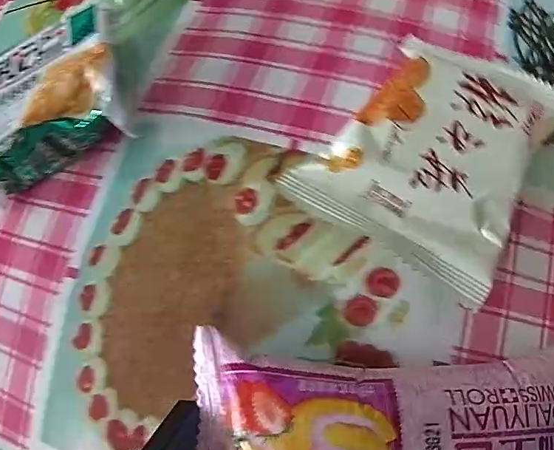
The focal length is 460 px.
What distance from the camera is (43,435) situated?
0.116 m

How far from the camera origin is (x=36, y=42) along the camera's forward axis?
0.159 meters

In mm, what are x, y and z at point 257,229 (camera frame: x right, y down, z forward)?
(-6, 1, 133)

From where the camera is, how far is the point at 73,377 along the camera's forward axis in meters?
0.122

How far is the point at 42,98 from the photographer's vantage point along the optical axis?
0.481 feet

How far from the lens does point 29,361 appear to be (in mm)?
125

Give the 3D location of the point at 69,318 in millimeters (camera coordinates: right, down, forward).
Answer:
(-66, 26, 129)

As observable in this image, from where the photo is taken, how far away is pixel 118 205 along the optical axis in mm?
141

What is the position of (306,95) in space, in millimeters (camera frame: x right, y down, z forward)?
(8, -42, 145)

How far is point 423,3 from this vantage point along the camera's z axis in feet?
0.521

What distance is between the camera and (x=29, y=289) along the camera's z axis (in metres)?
0.133

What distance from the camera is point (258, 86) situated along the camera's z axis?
0.485 ft

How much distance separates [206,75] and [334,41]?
4.6 cm
